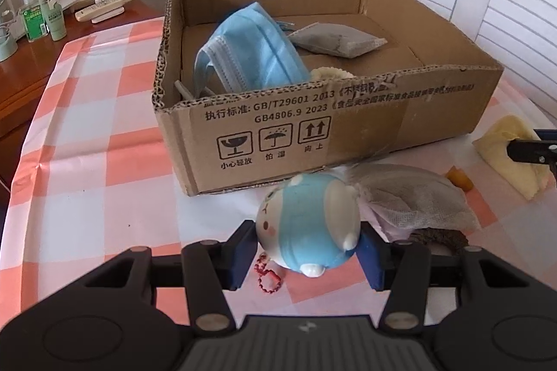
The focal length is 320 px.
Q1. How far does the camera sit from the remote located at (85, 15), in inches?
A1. 19.0 inches

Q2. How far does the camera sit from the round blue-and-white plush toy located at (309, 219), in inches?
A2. 4.8 inches

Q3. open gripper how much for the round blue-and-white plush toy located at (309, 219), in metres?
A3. 0.043 metres

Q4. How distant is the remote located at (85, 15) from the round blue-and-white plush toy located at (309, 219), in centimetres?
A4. 64.2 centimetres

